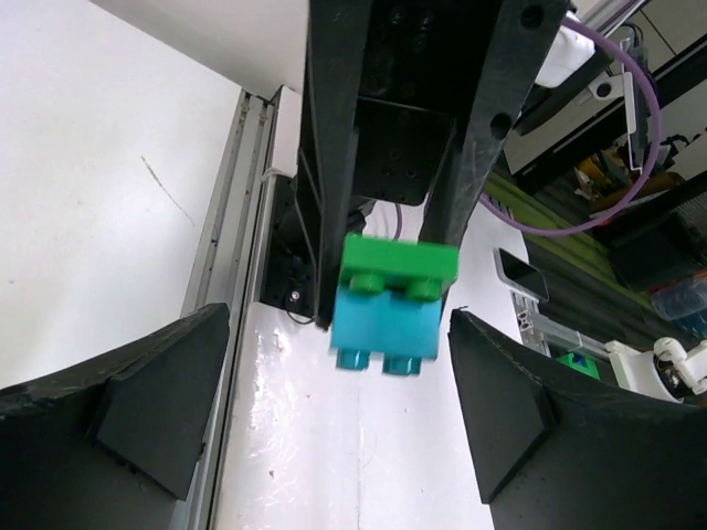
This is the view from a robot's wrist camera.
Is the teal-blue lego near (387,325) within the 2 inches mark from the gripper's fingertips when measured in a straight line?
Yes
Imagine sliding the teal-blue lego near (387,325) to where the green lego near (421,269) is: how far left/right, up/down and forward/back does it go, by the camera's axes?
Right: 0.3 inches; up: 0.6 inches; back: 0.3 inches
